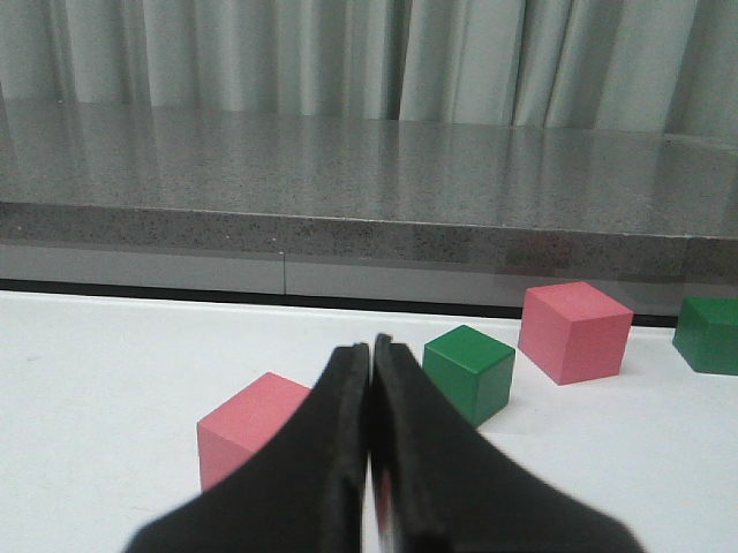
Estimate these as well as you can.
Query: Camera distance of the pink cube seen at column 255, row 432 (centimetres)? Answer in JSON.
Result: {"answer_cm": 30.3}
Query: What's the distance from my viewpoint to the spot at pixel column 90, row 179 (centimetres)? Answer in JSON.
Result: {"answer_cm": 61.6}
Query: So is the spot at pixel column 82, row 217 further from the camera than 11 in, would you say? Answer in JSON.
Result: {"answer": true}
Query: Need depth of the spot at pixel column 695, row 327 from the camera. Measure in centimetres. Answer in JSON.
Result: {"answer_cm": 48.9}
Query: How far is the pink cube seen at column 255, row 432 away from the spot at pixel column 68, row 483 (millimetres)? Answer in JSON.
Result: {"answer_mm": 138}
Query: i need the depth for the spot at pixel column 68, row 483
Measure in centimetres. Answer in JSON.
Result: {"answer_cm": 34.7}
